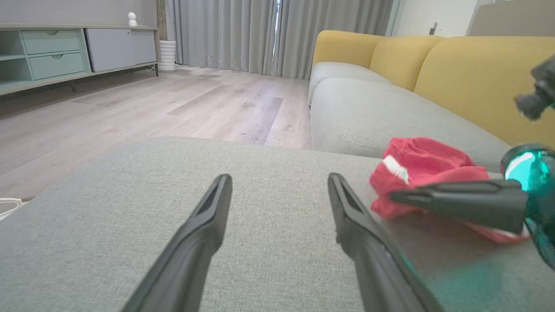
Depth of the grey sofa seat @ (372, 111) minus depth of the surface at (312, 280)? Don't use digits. Fifty-nine centimetres.
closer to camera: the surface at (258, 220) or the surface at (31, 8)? The surface at (258, 220).
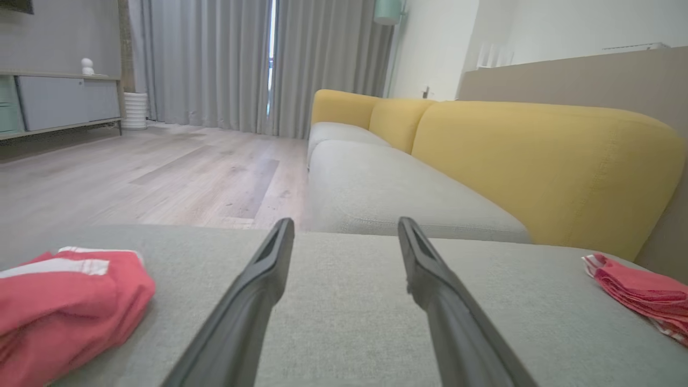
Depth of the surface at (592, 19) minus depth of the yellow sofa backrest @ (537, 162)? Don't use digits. Thirty-one centimetres.
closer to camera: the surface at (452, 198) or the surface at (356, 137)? The surface at (452, 198).
